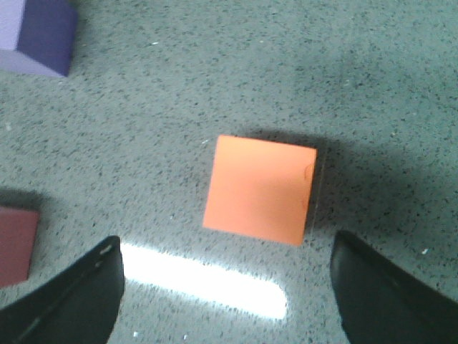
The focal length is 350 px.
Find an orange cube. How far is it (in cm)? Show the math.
Pixel: (261, 178)
Opposite edges: (211, 181), (309, 197)
Apparent span = sqrt((309 - 211)^2 + (197 - 181)^2) = 99 px
Physical span: about 6.0 cm
Depth = focal length * physical span / apparent span = 350 * 6.0 / 99 = 21.2 cm
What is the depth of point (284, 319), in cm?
26.1
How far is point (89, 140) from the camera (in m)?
0.30
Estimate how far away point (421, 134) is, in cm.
25.9
